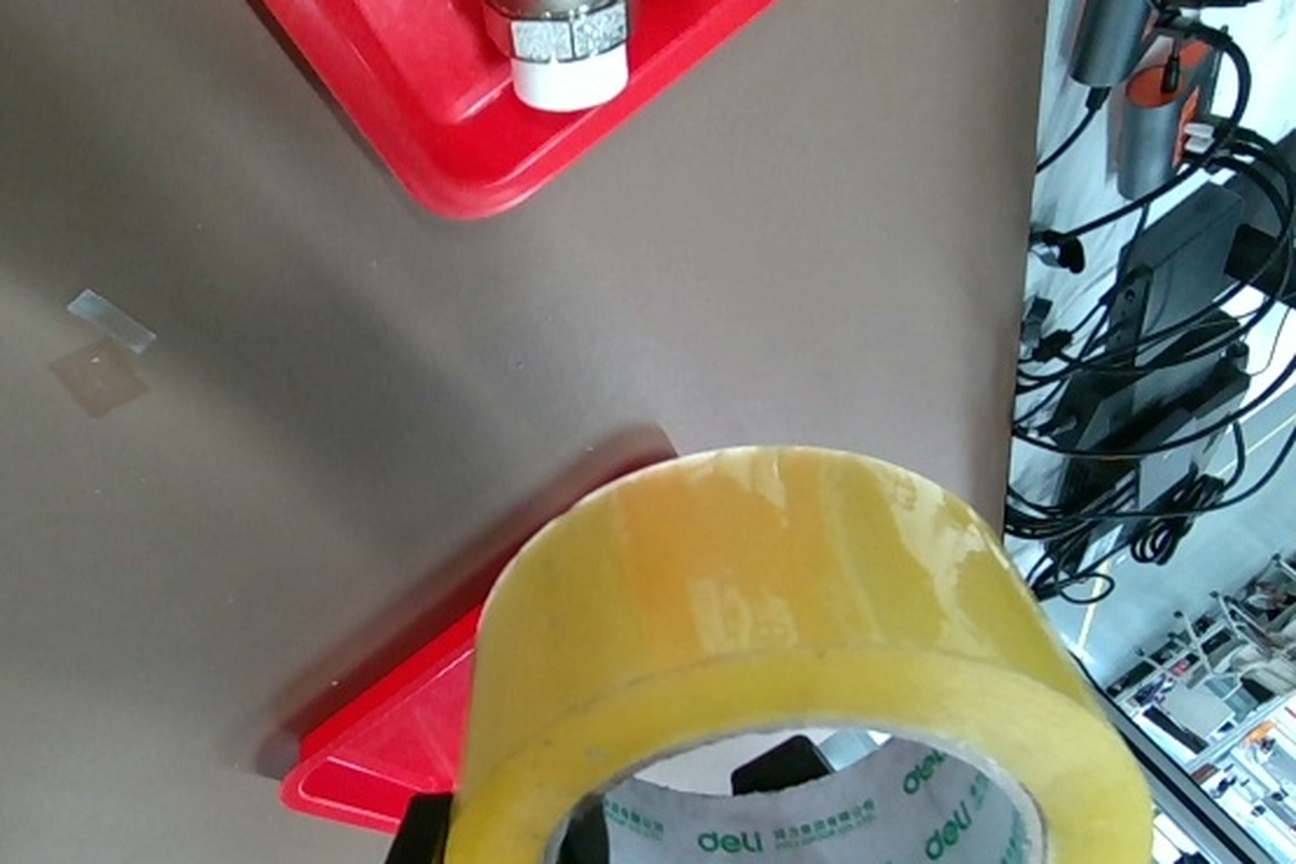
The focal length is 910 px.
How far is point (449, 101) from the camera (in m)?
0.327
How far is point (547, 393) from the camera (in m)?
0.465
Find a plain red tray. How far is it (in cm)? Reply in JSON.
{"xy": [381, 8], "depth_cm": 29.4}
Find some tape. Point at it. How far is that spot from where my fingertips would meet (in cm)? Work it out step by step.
Where the fingertips would meet: at (506, 844), depth ≈ 16.4 cm
Tape: at (734, 591), depth ≈ 12.3 cm
Forward = object depth − fingertip depth = 12.3 − 16.4 = -4.1 cm
Right of the fingertips ≈ 3.3 cm
Down from the fingertips ≈ -5.0 cm
Total distance = √(forward² + right² + down²) = √((-4.1)² + 3.3² + (-5.0)²) = 7.3 cm
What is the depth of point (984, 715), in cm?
11.6
